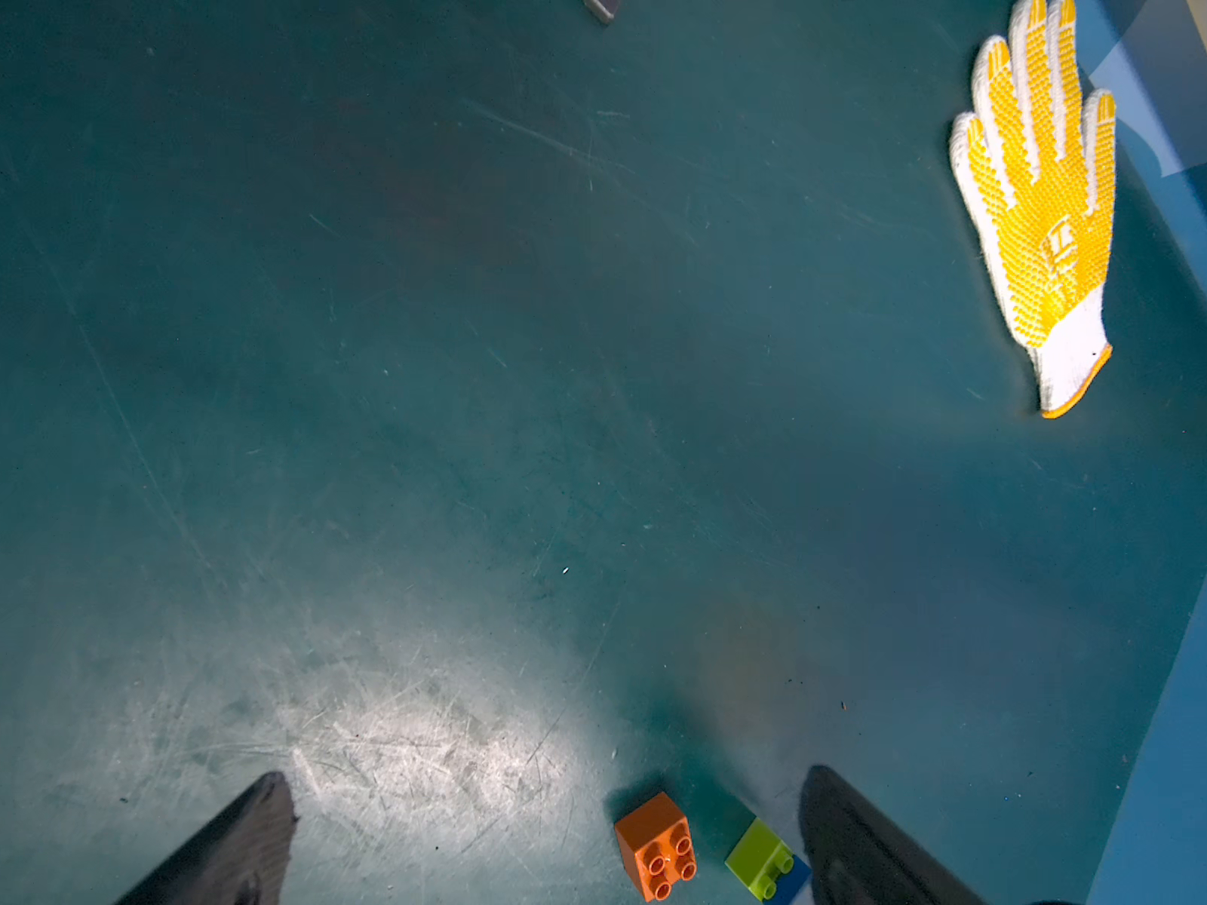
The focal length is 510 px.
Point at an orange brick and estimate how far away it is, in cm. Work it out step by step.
Pixel: (657, 853)
Opposite edges: (626, 869), (689, 829)
Span in the image = √((689 - 626)² + (869 - 829)²) = 75 px
Physical span ≈ 3.6 cm
Depth = focal length · physical span / span in the image = 510 · 3.6 / 75 = 24.5 cm
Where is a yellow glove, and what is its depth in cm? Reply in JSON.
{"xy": [1034, 171], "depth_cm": 28.8}
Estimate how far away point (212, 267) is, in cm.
15.7
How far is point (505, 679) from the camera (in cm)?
21.9
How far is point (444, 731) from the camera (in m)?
0.21
